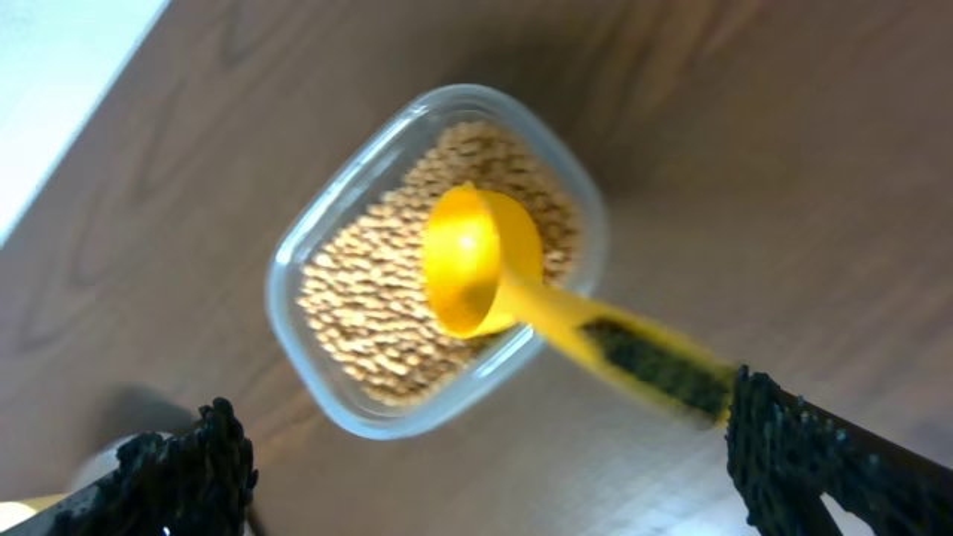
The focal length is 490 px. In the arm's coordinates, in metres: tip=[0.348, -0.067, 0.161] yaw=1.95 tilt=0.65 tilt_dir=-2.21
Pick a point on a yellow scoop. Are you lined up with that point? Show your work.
Yellow scoop: at (471, 311)
Spot straight below the gripper: (594, 367)
Gap right in the picture ~ -0.046 m
Gap up in the picture ~ 0.028 m
Picture right, in the arm's axes = (cos(yaw), sin(yaw)) = (cos(1.95), sin(1.95)) = (-0.370, 0.929)
Picture up, in the arm's axes = (-sin(yaw), cos(yaw)) = (-0.929, -0.370)
Move = gap right * picture right + gap up * picture up = -0.046 * (-0.370, 0.929) + 0.028 * (-0.929, -0.370) = (-0.009, -0.053) m
Target = tip + move = (0.348, -0.067) + (-0.009, -0.053) = (0.339, -0.120) m
Length of the move = sqrt((-0.009)**2 + (-0.053)**2) = 0.054 m
Lined up (within 0.02 m)? 0.054 >= 0.02, so no
